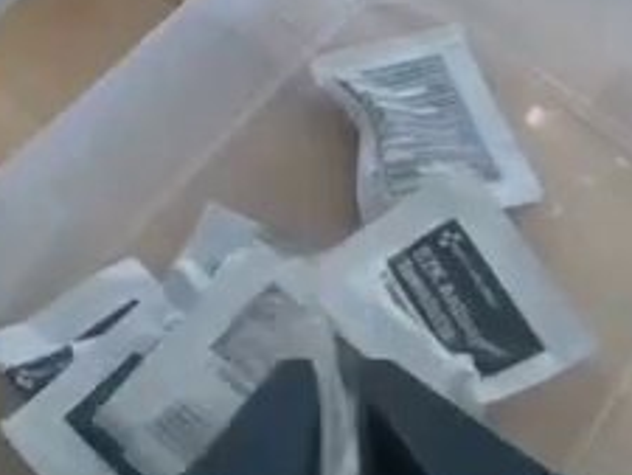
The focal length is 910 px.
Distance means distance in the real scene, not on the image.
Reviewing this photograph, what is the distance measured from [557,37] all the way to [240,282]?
0.127 meters

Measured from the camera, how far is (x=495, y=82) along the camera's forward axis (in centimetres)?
26.0

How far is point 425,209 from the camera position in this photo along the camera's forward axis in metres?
0.215

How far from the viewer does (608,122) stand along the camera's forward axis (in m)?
0.260

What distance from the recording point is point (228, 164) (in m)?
0.237

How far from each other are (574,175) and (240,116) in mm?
91

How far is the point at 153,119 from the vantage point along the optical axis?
24.2cm

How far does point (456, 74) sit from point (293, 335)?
0.103 m

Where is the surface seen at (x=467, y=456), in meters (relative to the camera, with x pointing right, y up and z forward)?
(0.013, -0.019, 0.079)

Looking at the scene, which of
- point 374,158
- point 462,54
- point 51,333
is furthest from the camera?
point 462,54

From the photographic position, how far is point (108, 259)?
0.727 ft

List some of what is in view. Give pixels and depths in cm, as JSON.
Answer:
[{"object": "square packet", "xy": [462, 302], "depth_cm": 20.5}]

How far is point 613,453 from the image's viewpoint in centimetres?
22.0

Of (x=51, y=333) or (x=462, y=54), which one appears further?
(x=462, y=54)

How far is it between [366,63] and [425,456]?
18.2 centimetres

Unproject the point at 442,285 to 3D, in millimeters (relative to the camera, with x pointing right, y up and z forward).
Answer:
(28, -11, 206)

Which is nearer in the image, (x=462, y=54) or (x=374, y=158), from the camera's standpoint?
(x=374, y=158)

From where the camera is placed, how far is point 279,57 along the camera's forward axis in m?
0.253
